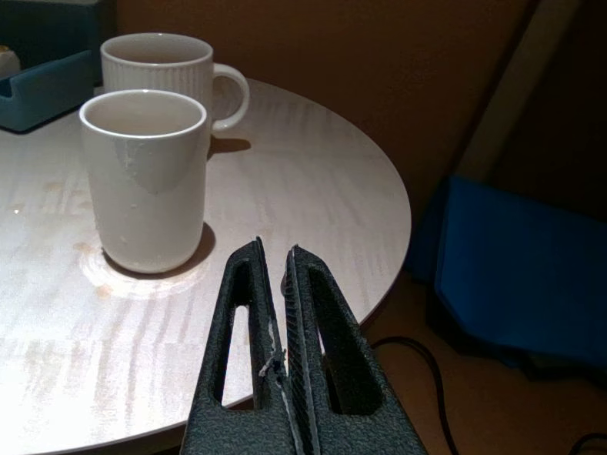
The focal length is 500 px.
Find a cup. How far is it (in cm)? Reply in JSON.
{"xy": [176, 71], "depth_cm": 38.3}
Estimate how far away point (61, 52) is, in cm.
57.3
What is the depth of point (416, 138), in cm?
80.3
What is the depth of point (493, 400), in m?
0.66
